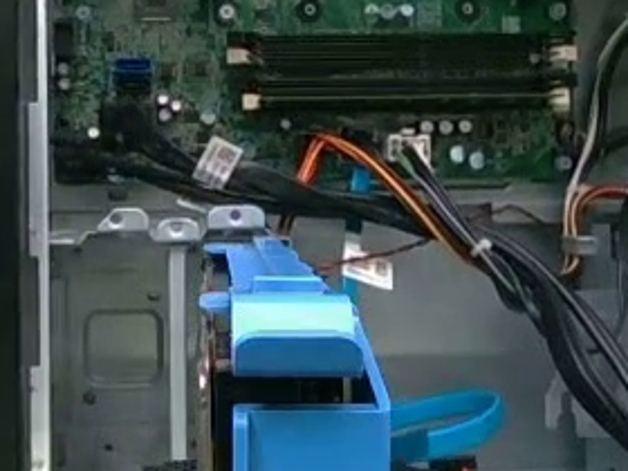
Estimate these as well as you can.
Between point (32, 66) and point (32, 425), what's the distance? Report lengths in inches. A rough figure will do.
4 in.
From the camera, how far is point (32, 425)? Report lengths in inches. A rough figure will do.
10 in.
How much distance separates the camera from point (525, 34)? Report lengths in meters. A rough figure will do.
0.42 m.
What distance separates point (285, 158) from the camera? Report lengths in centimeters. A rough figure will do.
41 cm.
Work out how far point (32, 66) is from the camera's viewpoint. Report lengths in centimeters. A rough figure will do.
25 cm.
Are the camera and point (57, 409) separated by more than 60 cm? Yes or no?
No.
